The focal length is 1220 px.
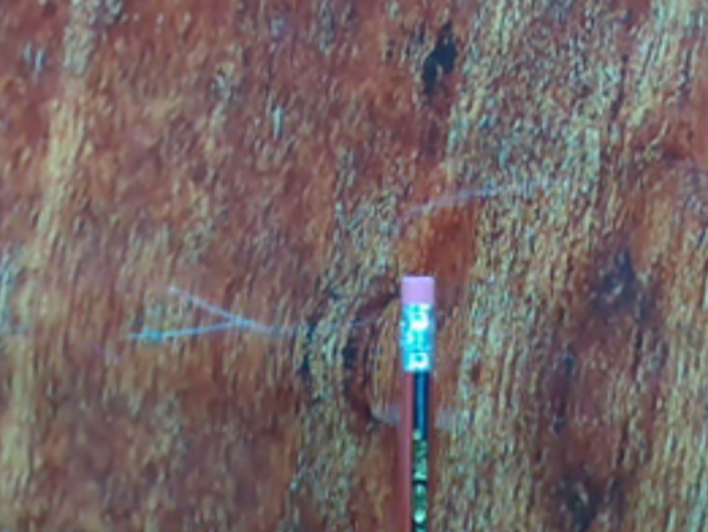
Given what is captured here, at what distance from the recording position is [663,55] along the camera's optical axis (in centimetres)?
30.1

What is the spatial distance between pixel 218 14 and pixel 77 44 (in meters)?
0.036

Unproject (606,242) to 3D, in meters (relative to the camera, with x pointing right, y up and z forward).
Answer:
(0.063, 0.006, 0.304)

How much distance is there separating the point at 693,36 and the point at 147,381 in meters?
0.161

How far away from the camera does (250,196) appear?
308mm

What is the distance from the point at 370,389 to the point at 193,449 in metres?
0.047

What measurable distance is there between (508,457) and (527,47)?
103 mm

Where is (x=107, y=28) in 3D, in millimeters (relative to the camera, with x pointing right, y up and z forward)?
(-61, 59, 309)

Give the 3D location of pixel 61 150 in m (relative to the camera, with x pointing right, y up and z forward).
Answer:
(-0.073, 0.029, 0.310)

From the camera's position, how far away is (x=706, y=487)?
30.5 centimetres

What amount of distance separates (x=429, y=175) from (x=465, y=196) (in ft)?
0.034

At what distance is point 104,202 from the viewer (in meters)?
0.310

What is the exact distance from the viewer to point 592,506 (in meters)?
0.308

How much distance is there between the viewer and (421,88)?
30.5 cm

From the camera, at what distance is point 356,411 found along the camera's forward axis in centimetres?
30.9

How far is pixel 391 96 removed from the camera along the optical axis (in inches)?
12.02

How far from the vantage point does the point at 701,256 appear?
303 mm

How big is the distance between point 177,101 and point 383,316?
74 mm
